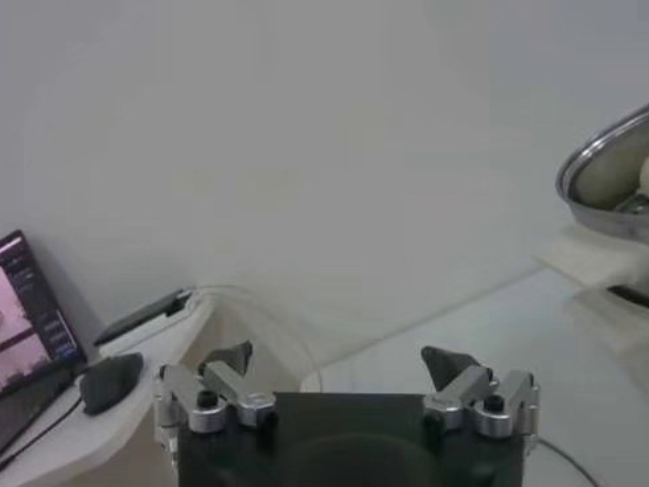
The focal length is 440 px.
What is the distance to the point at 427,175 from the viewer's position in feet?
2.128

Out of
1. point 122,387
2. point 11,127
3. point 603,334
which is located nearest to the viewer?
point 603,334

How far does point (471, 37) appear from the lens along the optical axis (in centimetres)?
58.8

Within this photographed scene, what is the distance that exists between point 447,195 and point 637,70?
0.294 m

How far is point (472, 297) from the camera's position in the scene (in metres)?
0.698

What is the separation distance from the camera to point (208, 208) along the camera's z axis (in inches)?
27.16

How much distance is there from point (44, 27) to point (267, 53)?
1.100ft

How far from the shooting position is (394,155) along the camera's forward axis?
64.4 cm

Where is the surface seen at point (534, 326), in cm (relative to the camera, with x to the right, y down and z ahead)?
(27.7, 10.9, 57.1)

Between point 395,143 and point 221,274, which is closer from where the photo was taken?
point 395,143

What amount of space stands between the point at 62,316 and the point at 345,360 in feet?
1.589

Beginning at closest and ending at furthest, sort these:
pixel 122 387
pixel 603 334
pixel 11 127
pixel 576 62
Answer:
1. pixel 603 334
2. pixel 122 387
3. pixel 576 62
4. pixel 11 127

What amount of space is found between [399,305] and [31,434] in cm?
54.5

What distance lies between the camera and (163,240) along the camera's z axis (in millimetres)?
712

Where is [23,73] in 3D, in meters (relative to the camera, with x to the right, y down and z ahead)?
(-0.458, -0.258, 0.653)

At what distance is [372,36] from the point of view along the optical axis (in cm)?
59.9

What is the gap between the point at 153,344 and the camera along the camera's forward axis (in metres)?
0.639

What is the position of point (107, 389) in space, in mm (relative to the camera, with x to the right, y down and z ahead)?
(-253, 171, 503)

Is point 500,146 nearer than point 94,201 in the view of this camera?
Yes

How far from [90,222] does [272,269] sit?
313 mm

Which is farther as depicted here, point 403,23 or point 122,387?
point 403,23

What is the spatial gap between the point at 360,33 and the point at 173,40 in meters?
0.267

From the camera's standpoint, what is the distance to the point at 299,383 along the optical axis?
2.526 feet
